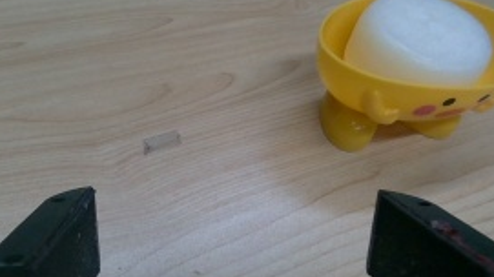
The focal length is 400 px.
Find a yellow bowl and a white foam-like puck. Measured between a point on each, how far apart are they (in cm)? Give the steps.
Yellow bowl: at (352, 88), depth ≈ 19.0 cm
White foam-like puck: at (420, 35), depth ≈ 18.5 cm
Offset across the image ≈ 3.9 cm
Depth offset = 19.0 − 18.5 = 0.5 cm
Distance = √(offset across the image² + depth offset²) = √(3.9² + 0.5²) = 3.9 cm
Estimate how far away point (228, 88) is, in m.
0.243
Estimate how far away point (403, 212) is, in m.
0.085
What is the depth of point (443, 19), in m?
0.192
